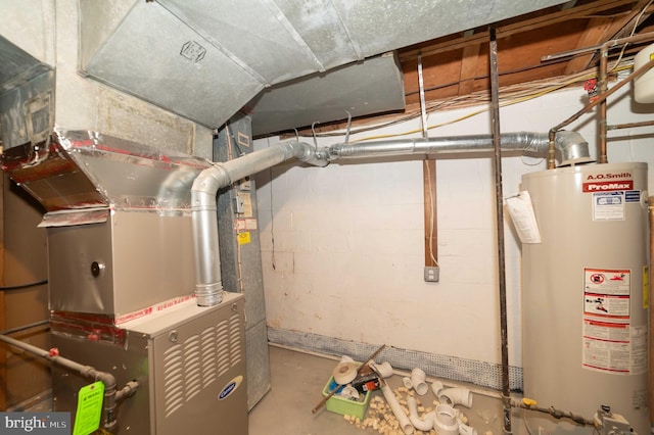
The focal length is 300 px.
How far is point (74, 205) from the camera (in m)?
1.156
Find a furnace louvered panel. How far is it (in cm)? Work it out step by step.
Pixel: (200, 360)
Endpoints: (164, 397), (241, 320)
Size in pixels = sqrt((241 - 164)**2 + (397 - 320)**2) = 109 px
Real size ~ 41.7 cm
Distance from the camera = focal length * real size / size in pixels = 300 * 41.7 / 109 = 114.8 cm
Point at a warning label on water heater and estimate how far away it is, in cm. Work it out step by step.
Pixel: (610, 324)
Endpoints: (601, 269), (618, 373)
Size in pixels = sqrt((618 - 601)**2 + (373 - 269)**2) = 105 px
Real size ~ 40.1 cm
Distance from the camera = focal length * real size / size in pixels = 300 * 40.1 / 105 = 114.6 cm
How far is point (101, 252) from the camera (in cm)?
107.6
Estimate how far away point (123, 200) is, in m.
1.111
